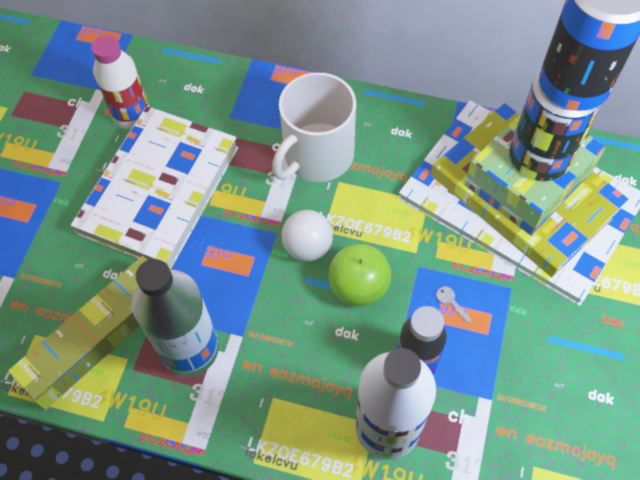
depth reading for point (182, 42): 148.2 centimeters
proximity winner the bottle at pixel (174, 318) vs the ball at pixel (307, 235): the bottle
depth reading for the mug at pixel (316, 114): 95.0 centimeters
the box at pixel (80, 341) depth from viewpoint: 80.7 centimeters
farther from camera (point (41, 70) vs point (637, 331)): point (41, 70)
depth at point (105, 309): 82.2 centimeters
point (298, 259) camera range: 86.6 centimeters
